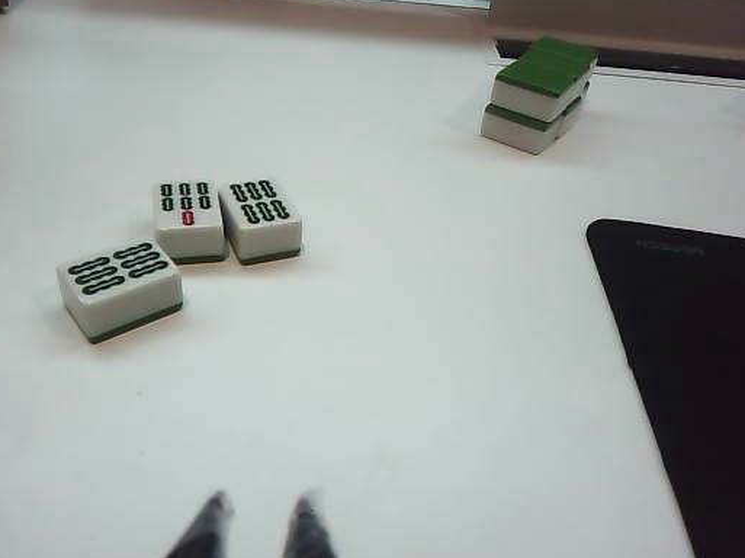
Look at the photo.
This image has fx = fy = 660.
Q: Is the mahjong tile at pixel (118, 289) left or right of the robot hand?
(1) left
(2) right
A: (1) left
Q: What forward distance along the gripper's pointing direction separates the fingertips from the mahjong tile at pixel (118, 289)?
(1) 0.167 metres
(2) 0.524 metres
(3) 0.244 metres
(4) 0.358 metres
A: (1) 0.167 metres
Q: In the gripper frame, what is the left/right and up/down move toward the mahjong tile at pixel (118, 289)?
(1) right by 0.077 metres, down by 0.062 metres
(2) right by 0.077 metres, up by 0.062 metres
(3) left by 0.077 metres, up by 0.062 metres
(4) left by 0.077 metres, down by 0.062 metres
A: (4) left by 0.077 metres, down by 0.062 metres
